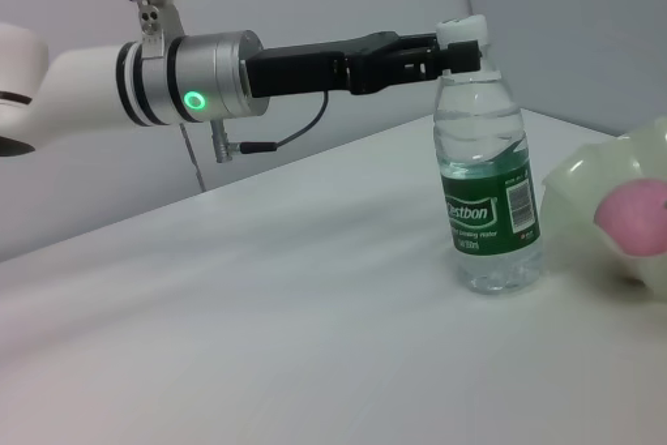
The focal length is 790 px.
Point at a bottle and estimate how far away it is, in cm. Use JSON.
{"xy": [479, 129], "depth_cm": 49.4}
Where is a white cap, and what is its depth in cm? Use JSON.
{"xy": [471, 28], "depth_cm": 48.2}
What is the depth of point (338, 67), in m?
0.49
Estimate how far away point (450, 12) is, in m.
0.94
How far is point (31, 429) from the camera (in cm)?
50.7
